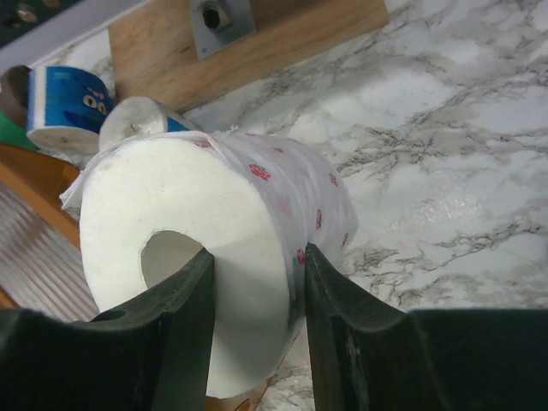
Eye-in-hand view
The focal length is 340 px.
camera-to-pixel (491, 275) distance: 349mm
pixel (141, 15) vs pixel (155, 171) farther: pixel (141, 15)
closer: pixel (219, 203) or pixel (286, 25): pixel (219, 203)
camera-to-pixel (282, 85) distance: 471mm
